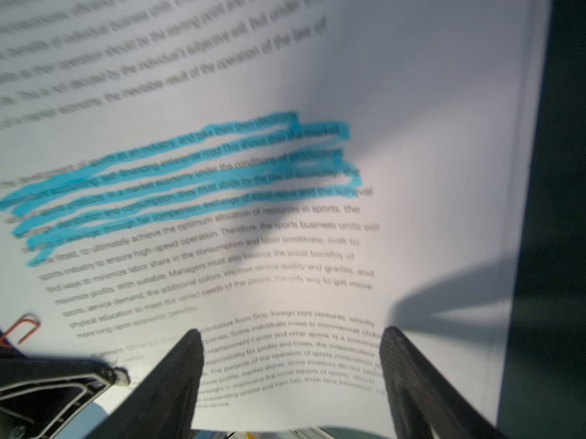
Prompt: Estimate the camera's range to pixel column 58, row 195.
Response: 94 mm

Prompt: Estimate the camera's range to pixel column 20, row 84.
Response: 76 mm

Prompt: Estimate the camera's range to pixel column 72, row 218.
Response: 99 mm

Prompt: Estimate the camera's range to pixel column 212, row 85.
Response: 75 mm

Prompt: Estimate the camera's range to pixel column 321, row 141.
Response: 79 mm

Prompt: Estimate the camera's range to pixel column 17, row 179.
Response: 90 mm

